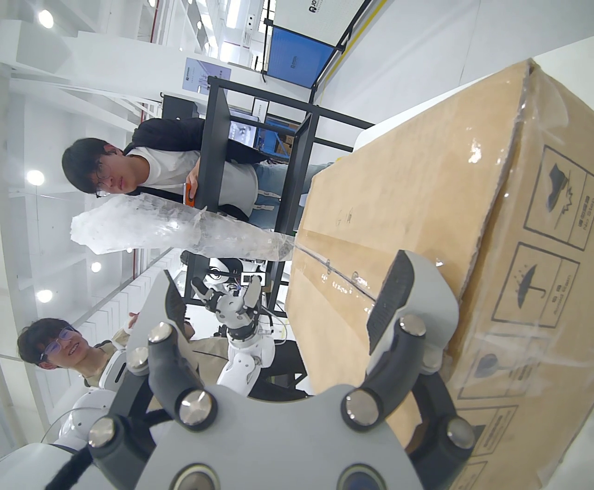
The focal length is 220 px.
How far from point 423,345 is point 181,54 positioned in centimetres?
419.7

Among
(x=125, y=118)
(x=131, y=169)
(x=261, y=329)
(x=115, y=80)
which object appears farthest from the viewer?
(x=125, y=118)

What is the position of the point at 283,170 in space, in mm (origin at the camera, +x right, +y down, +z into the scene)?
(-36, -380, 1094)

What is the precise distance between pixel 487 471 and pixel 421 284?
0.102 m

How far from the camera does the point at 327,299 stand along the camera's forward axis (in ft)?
0.711

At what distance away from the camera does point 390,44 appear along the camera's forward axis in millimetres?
1606

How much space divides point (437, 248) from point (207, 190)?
2.722ft

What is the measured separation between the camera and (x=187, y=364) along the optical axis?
0.240 feet

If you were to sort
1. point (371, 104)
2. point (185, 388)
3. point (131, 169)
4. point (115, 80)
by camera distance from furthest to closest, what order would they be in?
point (115, 80)
point (371, 104)
point (131, 169)
point (185, 388)

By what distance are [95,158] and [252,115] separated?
2849 millimetres

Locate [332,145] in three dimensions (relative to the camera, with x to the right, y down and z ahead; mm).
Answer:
(183, -444, 959)

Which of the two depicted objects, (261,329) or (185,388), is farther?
(261,329)

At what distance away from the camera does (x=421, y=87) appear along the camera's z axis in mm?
1199

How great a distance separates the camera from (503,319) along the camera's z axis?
86 millimetres

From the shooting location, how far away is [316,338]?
23.1 centimetres

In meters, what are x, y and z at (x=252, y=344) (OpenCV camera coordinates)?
(-0.084, 0.213, 0.490)

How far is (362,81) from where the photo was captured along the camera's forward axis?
1.975 m

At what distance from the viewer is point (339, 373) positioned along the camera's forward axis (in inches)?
6.78

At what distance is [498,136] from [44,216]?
4786mm

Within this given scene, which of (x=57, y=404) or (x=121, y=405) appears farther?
(x=57, y=404)

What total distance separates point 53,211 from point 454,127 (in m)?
4.843

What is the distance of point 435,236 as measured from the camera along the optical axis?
10.0cm
